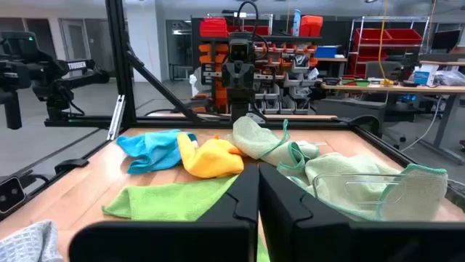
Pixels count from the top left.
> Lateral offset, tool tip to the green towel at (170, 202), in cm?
Left 11 centimeters.
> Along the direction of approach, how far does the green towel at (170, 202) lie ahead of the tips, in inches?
~9 inches.
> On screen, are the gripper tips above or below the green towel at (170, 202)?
Above.
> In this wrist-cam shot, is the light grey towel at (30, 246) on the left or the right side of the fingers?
Left.
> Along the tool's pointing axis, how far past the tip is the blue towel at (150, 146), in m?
~0.37 meters.
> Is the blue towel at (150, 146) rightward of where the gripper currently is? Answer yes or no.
No.
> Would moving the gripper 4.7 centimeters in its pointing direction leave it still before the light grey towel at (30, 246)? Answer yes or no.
Yes.
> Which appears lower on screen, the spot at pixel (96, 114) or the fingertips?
The fingertips.
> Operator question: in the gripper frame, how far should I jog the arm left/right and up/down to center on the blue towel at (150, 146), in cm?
Left 19 centimeters; down 15 centimeters.
